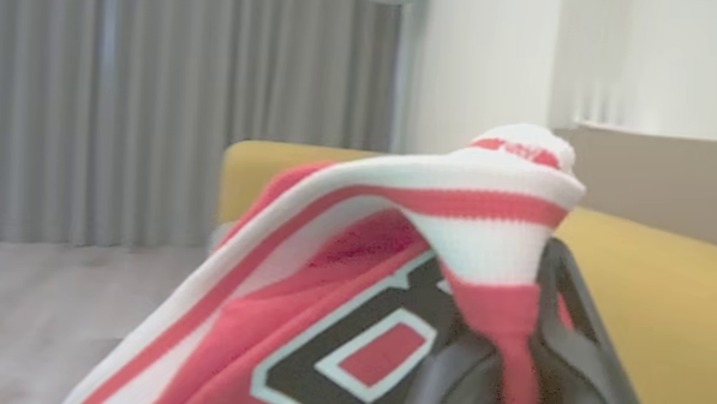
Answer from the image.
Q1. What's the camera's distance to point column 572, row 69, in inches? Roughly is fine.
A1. Point column 572, row 69 sits about 71 in away.

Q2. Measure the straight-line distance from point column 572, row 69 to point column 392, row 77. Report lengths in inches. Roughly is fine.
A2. That's roughly 80 in.

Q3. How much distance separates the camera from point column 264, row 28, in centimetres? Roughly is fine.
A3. Close to 357 cm.

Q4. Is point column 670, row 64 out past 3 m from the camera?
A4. Nope

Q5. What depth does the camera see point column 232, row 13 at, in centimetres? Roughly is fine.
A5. I'd say 353 cm.

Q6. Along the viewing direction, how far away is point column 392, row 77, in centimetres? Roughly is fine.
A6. Looks like 375 cm.

